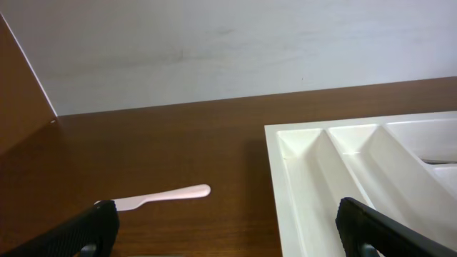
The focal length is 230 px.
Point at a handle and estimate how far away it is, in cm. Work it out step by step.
Pixel: (196, 191)
Endpoints: (144, 200), (210, 189)
Size in the image = sqrt((210 - 144)^2 + (200 - 189)^2) = 67 px
Physical size: about 9.5 cm
Distance from the camera = focal length * physical size / size in the image = 230 * 9.5 / 67 = 32.6 cm
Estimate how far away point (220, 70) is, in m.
0.574
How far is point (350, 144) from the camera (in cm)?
35.8
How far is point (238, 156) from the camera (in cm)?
39.3
